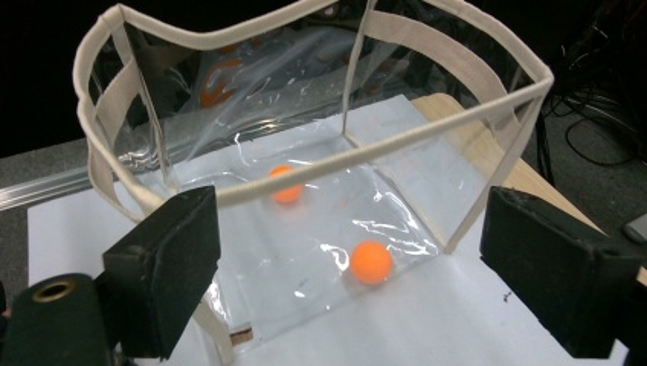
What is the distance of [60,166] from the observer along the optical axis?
118.9 cm

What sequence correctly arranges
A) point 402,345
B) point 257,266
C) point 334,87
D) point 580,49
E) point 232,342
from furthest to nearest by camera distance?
point 580,49
point 334,87
point 257,266
point 402,345
point 232,342

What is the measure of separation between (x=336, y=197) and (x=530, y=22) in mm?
1323

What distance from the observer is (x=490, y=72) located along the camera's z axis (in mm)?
270

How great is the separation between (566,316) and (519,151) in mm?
197

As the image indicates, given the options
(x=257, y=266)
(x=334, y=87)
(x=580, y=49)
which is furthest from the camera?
(x=580, y=49)

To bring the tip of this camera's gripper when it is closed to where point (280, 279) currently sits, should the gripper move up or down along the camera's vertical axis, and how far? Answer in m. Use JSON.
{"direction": "down", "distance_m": 0.090}

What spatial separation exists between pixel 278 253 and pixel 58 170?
48.63 inches

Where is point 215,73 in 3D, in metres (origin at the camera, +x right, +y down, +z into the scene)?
(-0.086, -0.087, 0.266)

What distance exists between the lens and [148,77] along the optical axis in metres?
0.261

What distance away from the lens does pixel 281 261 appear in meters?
0.338

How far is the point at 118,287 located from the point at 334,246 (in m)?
0.301

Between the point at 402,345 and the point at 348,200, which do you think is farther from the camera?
the point at 348,200

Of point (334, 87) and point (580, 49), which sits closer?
point (334, 87)

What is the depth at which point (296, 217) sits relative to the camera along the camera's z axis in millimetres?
370

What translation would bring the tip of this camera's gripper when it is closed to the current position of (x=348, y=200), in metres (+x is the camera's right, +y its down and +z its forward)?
(0.021, 0.014, 0.275)

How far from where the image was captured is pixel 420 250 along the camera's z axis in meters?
0.354

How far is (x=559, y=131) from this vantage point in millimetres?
1420

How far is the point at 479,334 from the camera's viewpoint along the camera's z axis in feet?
1.005

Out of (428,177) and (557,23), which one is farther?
(557,23)

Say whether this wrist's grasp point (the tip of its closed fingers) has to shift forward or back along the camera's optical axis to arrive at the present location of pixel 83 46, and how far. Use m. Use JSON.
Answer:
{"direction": "forward", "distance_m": 0.078}

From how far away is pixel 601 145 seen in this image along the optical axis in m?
1.383

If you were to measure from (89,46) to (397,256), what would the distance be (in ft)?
1.016

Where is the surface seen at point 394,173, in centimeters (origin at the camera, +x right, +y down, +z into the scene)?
(8.9, -1.2, 41.2)

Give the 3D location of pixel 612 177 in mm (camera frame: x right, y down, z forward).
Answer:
(1127, -19, 1281)

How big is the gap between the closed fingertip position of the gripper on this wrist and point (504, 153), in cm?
18.4

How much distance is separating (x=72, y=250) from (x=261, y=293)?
0.650 feet
